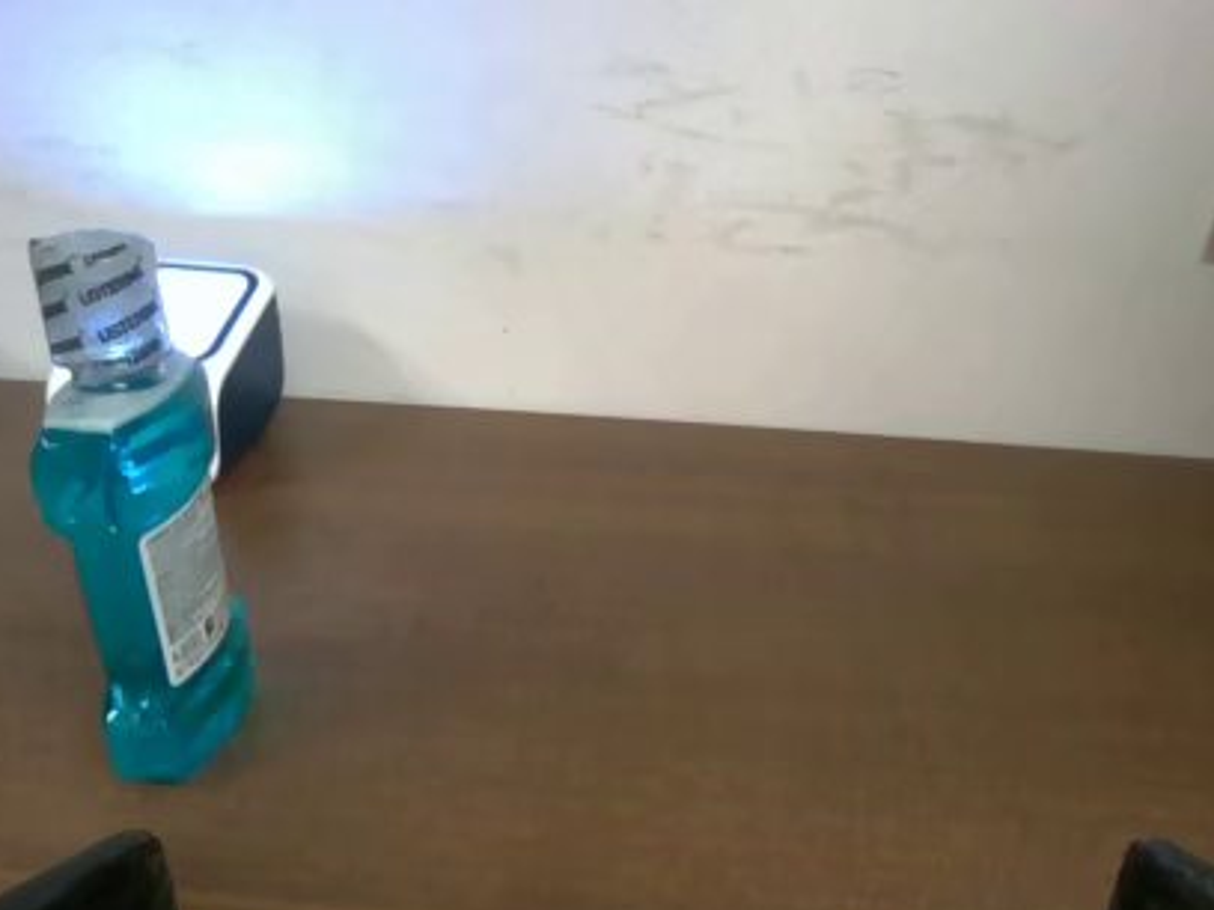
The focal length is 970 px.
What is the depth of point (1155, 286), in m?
0.588
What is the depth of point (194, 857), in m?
0.303
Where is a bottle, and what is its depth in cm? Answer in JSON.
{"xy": [126, 441], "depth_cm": 27.2}
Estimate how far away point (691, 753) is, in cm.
35.9
